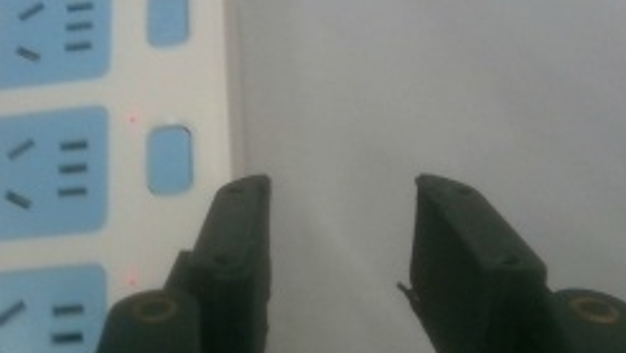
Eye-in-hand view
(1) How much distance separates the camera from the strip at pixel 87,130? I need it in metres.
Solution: Approx. 0.143 metres.
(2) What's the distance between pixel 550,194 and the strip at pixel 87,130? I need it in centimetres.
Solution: Approx. 13.1 centimetres.
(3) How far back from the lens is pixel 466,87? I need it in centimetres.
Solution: Approx. 17.4 centimetres.
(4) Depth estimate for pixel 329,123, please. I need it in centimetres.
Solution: Approx. 17.2 centimetres.
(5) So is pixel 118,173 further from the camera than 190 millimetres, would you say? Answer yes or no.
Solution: No.
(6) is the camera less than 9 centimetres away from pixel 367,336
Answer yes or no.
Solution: No.
